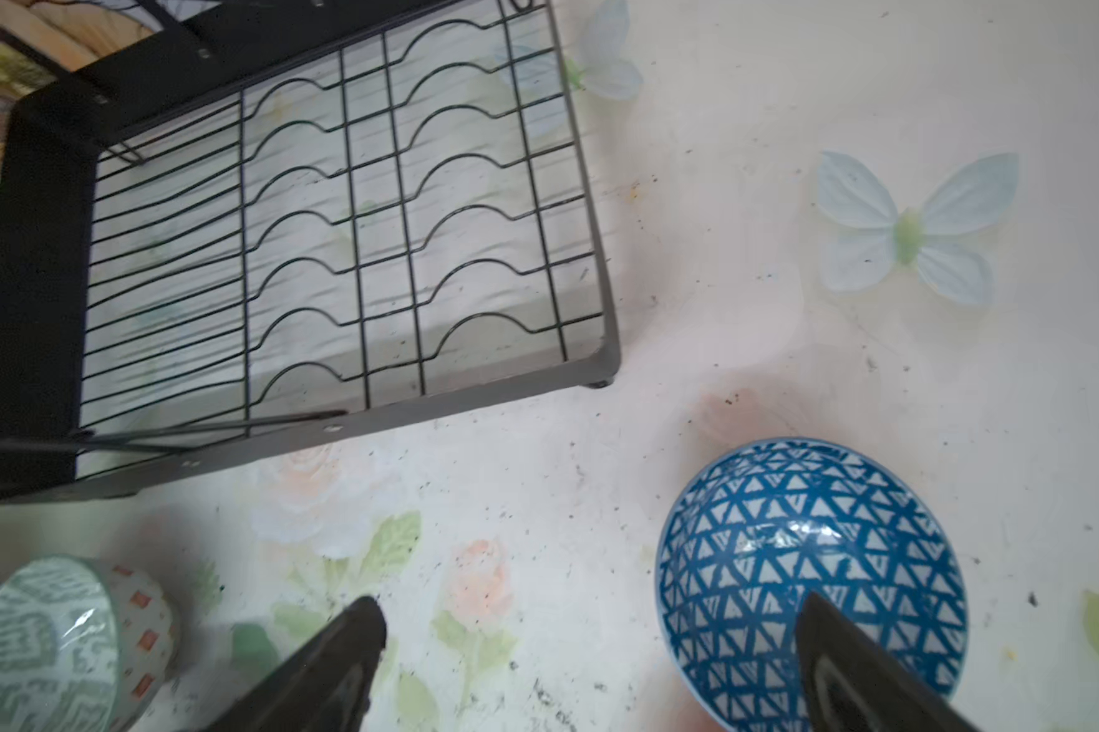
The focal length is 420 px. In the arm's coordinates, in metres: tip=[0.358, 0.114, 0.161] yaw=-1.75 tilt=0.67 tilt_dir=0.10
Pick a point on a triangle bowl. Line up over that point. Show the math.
Triangle bowl: pixel (778, 534)
Where the gripper would land: (639, 522)
Offset right in the image ≈ 0.072 m
Offset up in the image ≈ -0.002 m
Image right, in the arm's axes = (cos(yaw), sin(yaw)) = (cos(-1.75), sin(-1.75)) = (-0.178, -0.984)
Image up, in the arm's axes = (-sin(yaw), cos(yaw)) = (0.984, -0.178)
Move = offset right · image right + offset up · image up = 0.072 · (-0.178, -0.984) + (-0.002) · (0.984, -0.178) = (-0.015, -0.070) m
Target = tip + move = (0.358, 0.114) + (-0.015, -0.070) = (0.343, 0.044) m
Length of the move = √((-0.015)² + (-0.070)²) = 0.072 m
Lined up before moving (within 0.02 m)? 0.072 ≥ 0.02, so no
